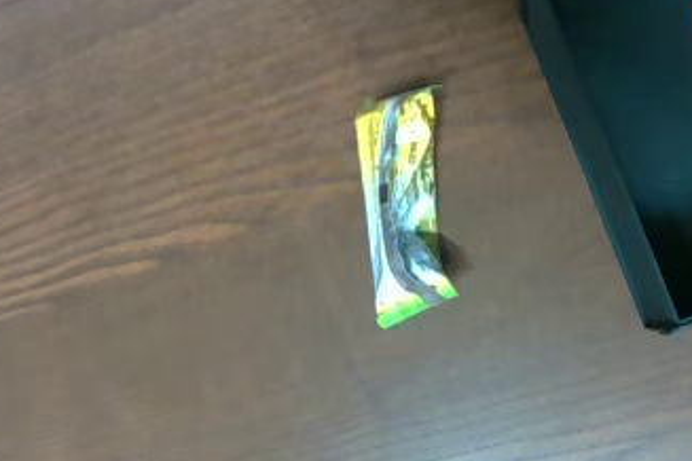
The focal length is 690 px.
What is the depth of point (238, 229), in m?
0.397
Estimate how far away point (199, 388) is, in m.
0.397
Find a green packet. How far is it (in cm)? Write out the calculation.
Position in the image: (396, 119)
Edge pixels: (394, 95), (417, 314)
Size in pixels = √((417 − 394)² + (314 − 95)²) = 220 px
Real size ≈ 11.5 cm
Distance from the camera = focal length × real size ÷ size in pixels = 690 × 11.5 ÷ 220 = 36.1 cm
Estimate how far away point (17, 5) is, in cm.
42.8
